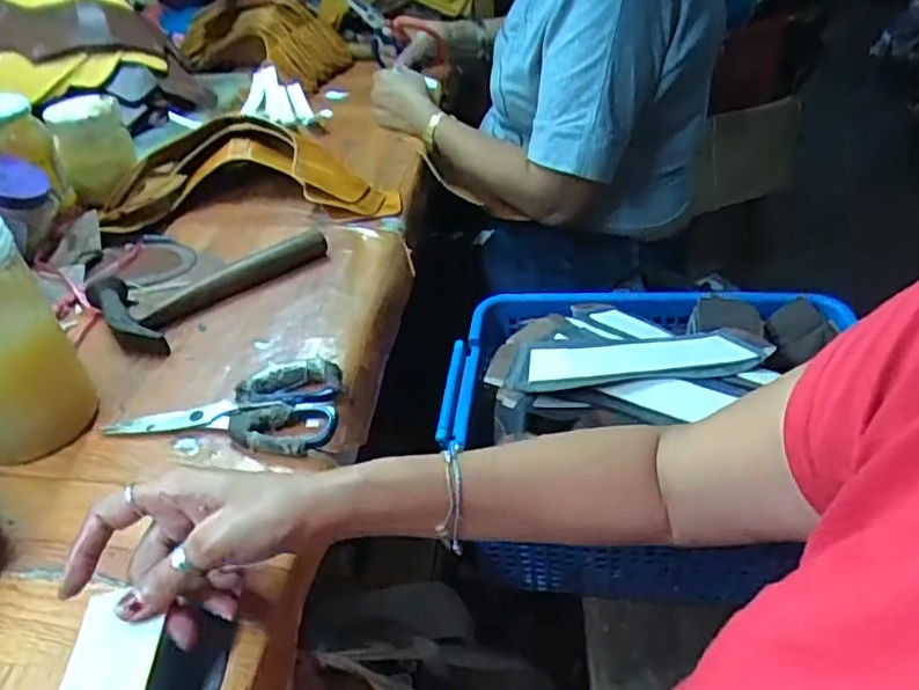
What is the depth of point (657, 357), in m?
0.618
